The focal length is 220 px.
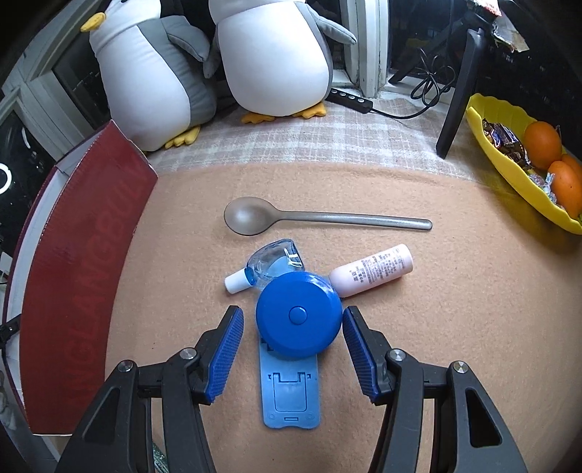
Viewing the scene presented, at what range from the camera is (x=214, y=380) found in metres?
0.072

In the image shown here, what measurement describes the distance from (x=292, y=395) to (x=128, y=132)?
0.345 meters

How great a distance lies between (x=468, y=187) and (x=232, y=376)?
263 millimetres

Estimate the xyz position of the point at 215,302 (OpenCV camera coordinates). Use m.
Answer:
(-0.058, 0.037, 0.159)

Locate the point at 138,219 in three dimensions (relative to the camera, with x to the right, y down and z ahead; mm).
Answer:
(-172, -37, 207)

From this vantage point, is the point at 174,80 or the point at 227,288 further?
the point at 174,80

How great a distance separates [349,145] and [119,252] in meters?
0.261

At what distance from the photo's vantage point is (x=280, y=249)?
0.503ft

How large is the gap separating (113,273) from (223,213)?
13.2 cm

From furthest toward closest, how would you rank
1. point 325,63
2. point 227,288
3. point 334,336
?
point 325,63 > point 227,288 > point 334,336

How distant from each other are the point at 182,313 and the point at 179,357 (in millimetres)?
95

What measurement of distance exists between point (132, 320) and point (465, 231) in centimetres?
30.4

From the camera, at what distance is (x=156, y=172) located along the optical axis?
9.50 inches

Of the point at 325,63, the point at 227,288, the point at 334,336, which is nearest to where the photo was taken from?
the point at 334,336

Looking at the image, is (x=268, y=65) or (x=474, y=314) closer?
(x=474, y=314)

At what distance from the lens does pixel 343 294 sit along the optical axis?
0.135 meters

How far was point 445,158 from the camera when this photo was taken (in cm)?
18.2

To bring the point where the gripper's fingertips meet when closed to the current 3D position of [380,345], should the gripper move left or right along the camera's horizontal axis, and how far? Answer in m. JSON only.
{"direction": "right", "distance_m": 0.036}

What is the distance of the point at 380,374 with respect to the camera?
68mm

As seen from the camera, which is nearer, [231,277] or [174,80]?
[231,277]

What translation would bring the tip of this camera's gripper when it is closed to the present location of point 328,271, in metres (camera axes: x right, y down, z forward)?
(0.024, -0.024, 0.026)

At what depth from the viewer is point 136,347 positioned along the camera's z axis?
0.151 m

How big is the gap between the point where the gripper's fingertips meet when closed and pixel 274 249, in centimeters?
4.8

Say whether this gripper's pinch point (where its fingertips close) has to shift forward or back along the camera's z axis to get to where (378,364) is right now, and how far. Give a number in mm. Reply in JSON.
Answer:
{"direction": "back", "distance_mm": 57}

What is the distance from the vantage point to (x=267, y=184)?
196mm

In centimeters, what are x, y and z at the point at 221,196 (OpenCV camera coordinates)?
(-6.6, -5.3, 20.0)

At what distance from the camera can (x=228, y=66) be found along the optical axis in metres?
0.176
